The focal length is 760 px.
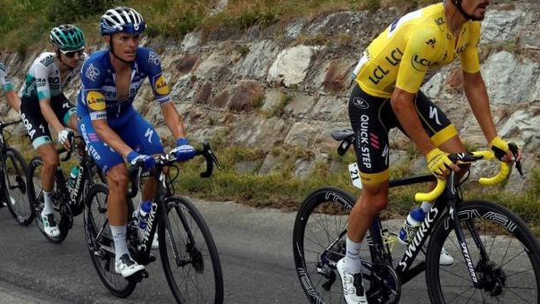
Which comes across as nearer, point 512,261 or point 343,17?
point 512,261

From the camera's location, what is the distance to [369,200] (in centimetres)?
494

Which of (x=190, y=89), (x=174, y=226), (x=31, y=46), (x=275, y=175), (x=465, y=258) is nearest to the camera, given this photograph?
(x=465, y=258)

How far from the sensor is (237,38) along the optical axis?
42.2 feet

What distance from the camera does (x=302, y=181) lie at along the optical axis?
9410mm

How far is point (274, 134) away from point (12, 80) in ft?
30.2

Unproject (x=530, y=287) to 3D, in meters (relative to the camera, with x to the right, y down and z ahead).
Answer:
(1.52, 0.79, 4.38)

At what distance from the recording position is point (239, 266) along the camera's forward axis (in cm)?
705

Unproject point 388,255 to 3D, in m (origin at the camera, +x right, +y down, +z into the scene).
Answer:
(0.79, 0.68, 5.02)

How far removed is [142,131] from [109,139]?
793 mm

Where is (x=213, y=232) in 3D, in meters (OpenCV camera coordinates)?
(-0.61, 0.88, 8.33)

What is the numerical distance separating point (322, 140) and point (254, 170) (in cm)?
106

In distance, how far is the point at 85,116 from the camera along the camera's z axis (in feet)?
22.6

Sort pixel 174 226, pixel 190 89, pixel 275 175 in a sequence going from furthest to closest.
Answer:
pixel 190 89 > pixel 275 175 > pixel 174 226

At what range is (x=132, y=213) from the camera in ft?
21.0

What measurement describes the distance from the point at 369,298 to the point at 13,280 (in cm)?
374

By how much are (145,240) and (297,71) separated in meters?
5.70

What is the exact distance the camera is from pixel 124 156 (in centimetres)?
581

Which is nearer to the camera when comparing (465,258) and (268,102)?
(465,258)

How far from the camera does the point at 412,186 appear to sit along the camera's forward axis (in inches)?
324

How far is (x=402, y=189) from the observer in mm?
8201

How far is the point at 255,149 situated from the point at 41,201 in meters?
3.11
